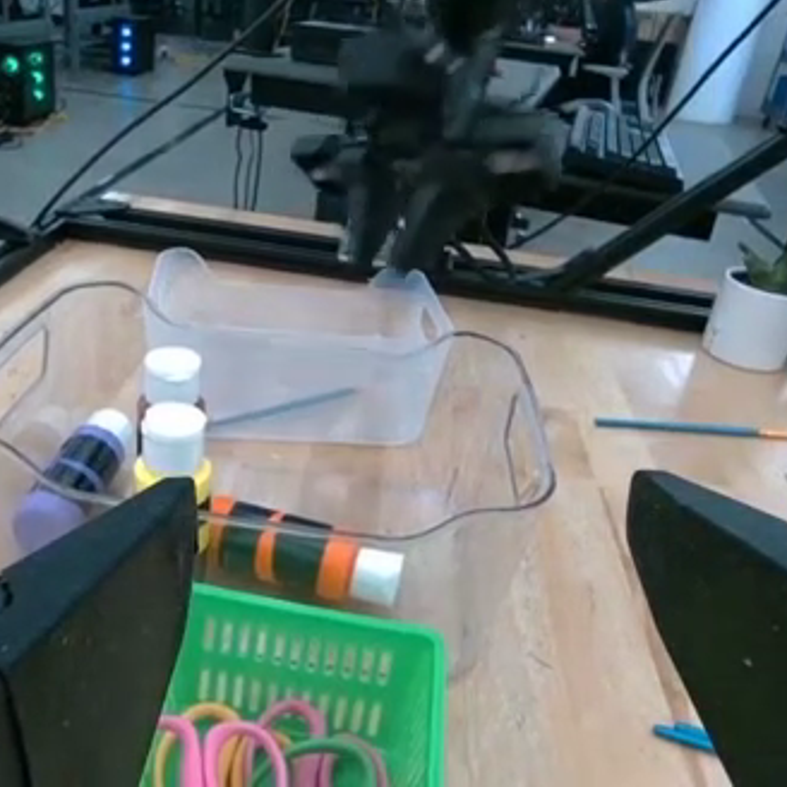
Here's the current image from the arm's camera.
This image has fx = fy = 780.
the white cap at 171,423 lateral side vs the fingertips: left
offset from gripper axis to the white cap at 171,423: 79 mm left, 80 mm down
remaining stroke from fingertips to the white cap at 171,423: 202 mm
